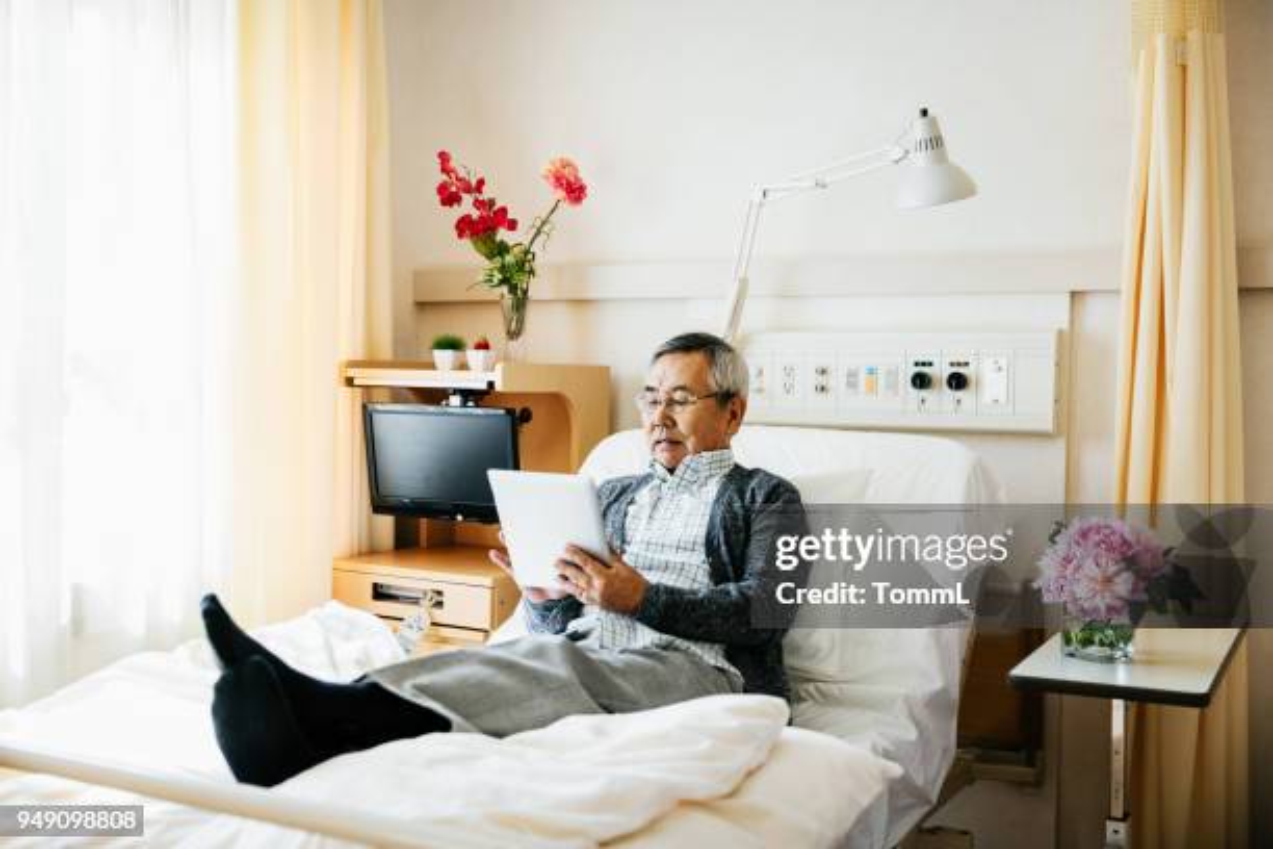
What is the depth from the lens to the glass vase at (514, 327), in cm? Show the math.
Opposite edges: (515, 295), (507, 361)
Real span across the line of sight ~ 15.9 cm
Span in the image = sqrt((515 - 507)**2 + (361 - 295)**2) = 66 px
Focal length ~ 1290 px
Distance = focal length * real span / span in the image = 1290 * 15.9 / 66 = 310.8 cm
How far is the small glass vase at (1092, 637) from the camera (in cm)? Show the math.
Opposite edges: (1058, 634), (1133, 639)
Real span across the line of sight ~ 11.7 cm
Span in the image = sqrt((1133 - 1058)**2 + (639 - 634)**2) = 75 px
Distance = focal length * real span / span in the image = 1290 * 11.7 / 75 = 201.2 cm
